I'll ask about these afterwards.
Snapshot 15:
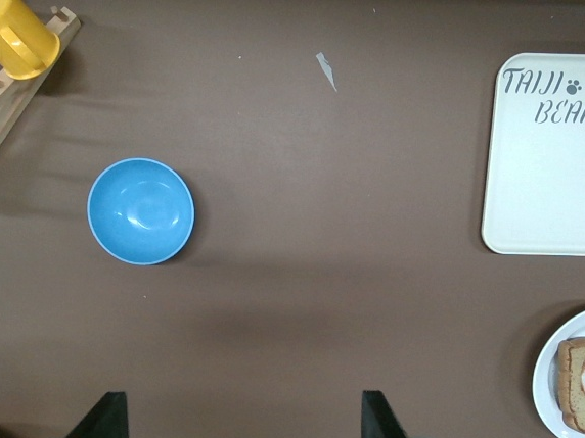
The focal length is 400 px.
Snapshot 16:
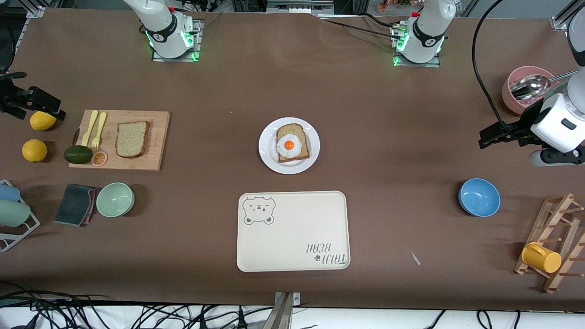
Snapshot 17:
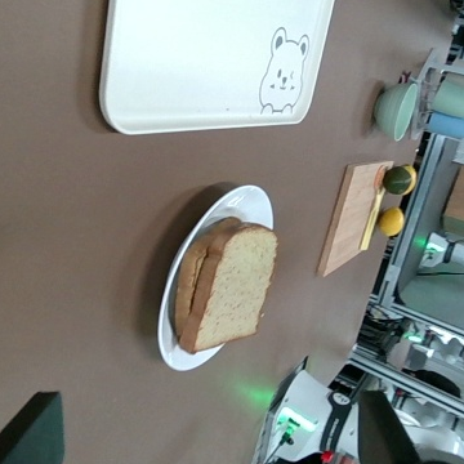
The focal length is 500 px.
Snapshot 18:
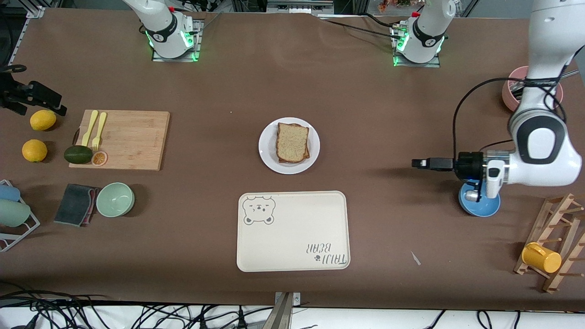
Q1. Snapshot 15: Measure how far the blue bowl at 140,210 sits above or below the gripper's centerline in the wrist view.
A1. 8.2 cm up.

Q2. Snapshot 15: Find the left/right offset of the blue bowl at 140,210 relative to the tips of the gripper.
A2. 16.7 cm to the left.

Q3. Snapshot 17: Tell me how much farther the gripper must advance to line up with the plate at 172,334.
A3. Around 36.6 cm.

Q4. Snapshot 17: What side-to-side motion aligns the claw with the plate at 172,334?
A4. 6.8 cm to the left.

